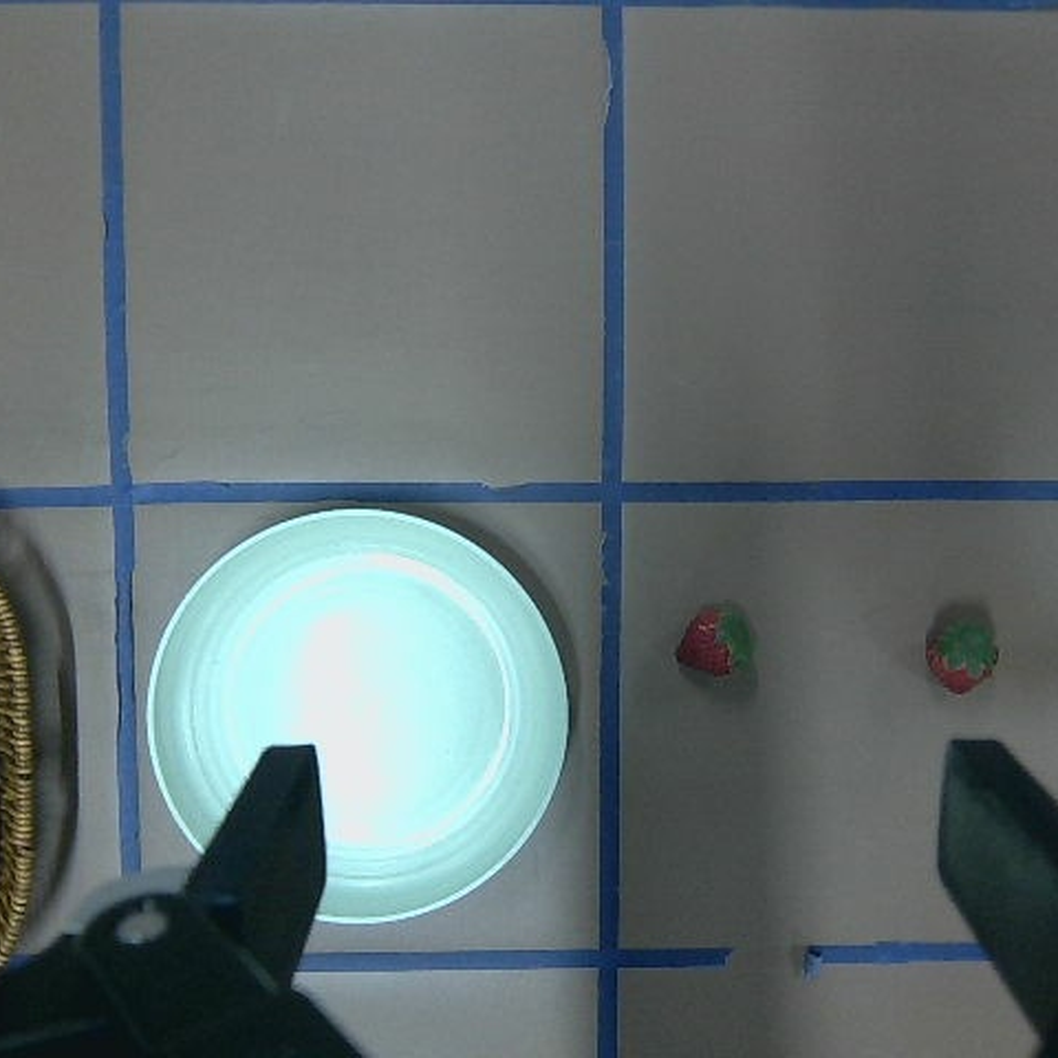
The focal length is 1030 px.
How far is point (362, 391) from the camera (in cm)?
50.0
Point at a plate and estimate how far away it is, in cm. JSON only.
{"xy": [369, 638], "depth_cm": 50.1}
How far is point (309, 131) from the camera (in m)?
0.49
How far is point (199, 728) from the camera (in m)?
0.50
